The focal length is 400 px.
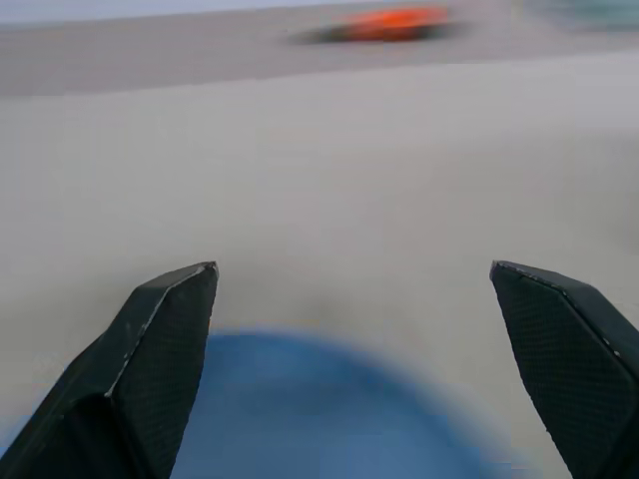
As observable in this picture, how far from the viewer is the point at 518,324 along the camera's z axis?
0.291 ft

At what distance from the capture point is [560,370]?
7.2 centimetres

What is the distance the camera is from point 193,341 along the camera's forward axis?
8.2 cm

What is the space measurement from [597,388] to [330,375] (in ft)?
0.285

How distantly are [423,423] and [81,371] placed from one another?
0.100 m

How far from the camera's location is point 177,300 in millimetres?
76

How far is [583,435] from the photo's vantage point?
0.216ft

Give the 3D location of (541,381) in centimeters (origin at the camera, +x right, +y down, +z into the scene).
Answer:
(4.5, 2.9, 7.9)

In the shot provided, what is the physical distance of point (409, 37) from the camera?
411 mm

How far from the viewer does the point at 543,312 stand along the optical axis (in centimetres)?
7.7

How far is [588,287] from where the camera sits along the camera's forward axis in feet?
0.242

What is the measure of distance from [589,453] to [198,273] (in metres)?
0.082

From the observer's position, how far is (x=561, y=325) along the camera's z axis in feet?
0.235

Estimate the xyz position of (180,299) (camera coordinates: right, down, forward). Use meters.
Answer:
(-0.028, 0.012, 0.078)

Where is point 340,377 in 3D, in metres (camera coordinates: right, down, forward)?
(0.007, 0.047, 0.136)
